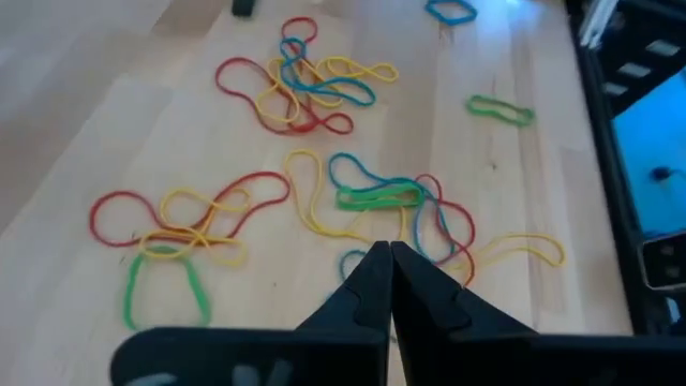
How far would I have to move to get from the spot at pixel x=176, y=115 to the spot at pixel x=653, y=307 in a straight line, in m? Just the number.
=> 0.428
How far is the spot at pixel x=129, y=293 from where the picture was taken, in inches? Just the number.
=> 8.7
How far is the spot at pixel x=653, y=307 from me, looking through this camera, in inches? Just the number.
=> 11.3
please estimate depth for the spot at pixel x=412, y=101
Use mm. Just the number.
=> 349
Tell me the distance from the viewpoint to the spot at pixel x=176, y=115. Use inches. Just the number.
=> 11.3
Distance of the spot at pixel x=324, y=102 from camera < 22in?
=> Yes
